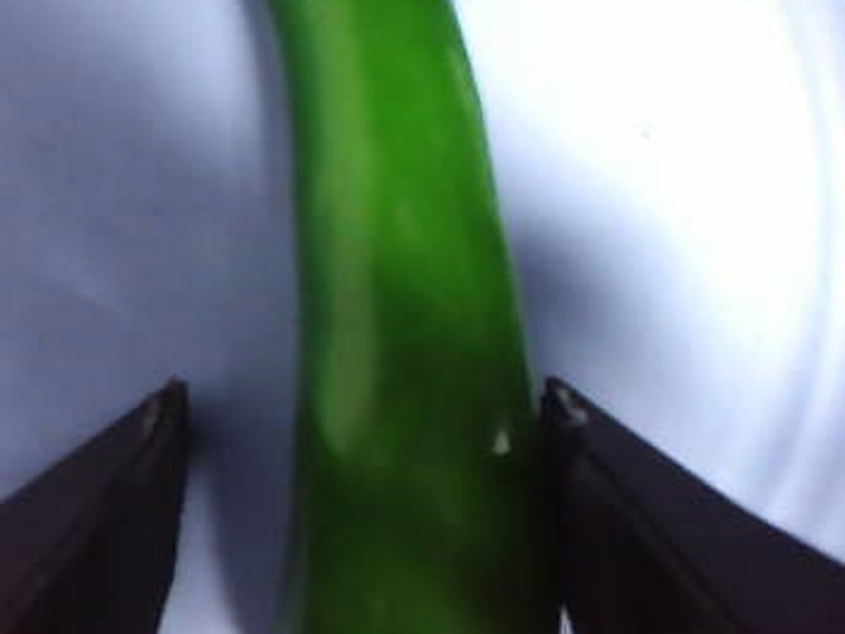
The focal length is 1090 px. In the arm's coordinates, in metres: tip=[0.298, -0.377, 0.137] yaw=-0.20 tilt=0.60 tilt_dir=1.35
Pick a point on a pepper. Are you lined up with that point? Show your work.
Pepper: at (394, 296)
Where the gripper would land if lowered straight down: (363, 418)
Gap right in the picture ≈ 0.004 m
Gap up in the picture ≈ 0.012 m
Picture right, in the arm's axes = (cos(yaw), sin(yaw)) = (cos(-0.20), sin(-0.20)) = (0.980, -0.199)
Picture up, in the arm's axes = (-sin(yaw), cos(yaw)) = (0.199, 0.980)
Move = gap right × picture right + gap up × picture up = 0.004 × (0.980, -0.199) + 0.012 × (0.199, 0.980) = (0.006, 0.011) m
Target = tip + move = (0.298, -0.377) + (0.006, 0.011) = (0.304, -0.366) m
Length of the move = √(0.006² + 0.011²) = 0.013 m
Lined up (within 0.02 m)? 0.013 < 0.02, so yes
